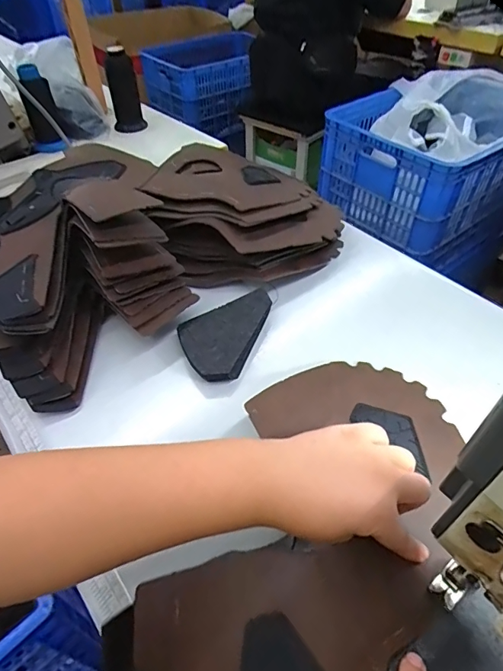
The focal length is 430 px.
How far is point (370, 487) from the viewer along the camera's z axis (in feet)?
0.912

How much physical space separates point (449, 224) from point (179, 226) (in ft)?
2.942

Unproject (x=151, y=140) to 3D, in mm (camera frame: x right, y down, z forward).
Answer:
(-186, -362, 806)

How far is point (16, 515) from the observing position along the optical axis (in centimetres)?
22.4

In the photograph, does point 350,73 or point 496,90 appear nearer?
point 496,90

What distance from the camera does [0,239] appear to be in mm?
472

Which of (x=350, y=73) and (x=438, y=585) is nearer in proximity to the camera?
(x=438, y=585)

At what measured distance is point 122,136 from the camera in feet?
2.710

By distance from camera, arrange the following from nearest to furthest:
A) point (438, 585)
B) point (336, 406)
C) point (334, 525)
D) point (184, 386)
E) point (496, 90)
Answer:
point (334, 525), point (438, 585), point (336, 406), point (184, 386), point (496, 90)

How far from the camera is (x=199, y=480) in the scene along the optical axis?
261 mm

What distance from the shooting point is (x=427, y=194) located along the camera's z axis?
1064 mm

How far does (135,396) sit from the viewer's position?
434 millimetres

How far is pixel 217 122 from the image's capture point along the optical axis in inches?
84.34

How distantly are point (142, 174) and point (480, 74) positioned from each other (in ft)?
4.495

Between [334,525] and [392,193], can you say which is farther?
[392,193]

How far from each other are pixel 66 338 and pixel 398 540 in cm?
34.9

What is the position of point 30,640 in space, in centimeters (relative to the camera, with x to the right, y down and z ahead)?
(-31.3, 43.3, 61.5)

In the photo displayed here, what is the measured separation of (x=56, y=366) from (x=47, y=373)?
0.010m

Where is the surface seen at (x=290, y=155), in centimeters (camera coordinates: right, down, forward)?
(17.7, -81.2, 195.1)

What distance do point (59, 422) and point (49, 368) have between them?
0.176 feet

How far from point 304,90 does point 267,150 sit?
1.195 ft

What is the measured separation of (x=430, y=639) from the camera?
288 millimetres

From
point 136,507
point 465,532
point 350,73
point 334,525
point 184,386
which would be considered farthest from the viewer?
point 350,73
